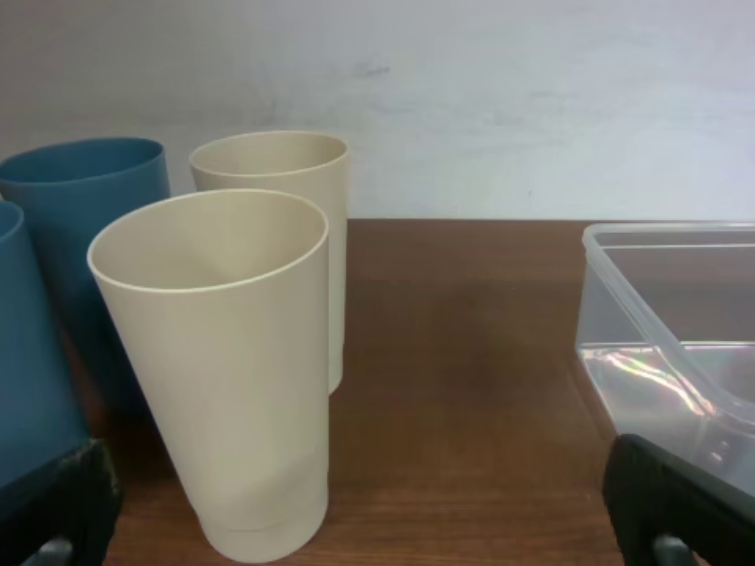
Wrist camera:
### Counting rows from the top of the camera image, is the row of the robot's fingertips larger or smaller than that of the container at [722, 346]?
larger

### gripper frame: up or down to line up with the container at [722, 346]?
down

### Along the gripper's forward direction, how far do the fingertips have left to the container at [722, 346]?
about 265 millimeters

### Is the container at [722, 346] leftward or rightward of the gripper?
right

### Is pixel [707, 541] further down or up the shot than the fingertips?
down

